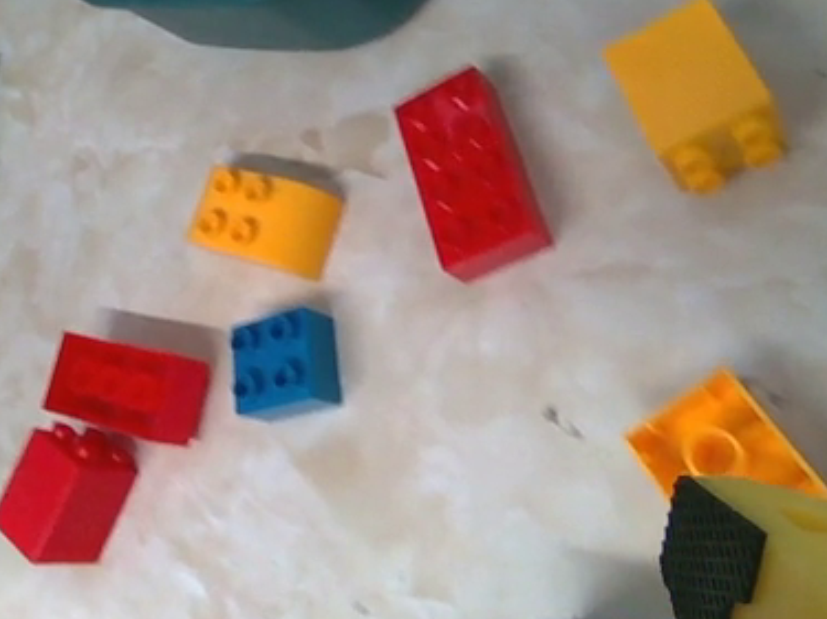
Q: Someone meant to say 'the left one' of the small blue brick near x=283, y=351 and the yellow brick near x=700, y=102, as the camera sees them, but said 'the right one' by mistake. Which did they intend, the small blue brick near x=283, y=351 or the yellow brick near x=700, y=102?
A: the small blue brick
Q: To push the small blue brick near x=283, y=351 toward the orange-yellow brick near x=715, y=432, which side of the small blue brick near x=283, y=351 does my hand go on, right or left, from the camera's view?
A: left
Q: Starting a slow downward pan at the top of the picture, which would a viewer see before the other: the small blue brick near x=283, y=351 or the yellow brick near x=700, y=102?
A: the yellow brick
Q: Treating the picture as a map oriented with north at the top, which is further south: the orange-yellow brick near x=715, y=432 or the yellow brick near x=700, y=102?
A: the orange-yellow brick
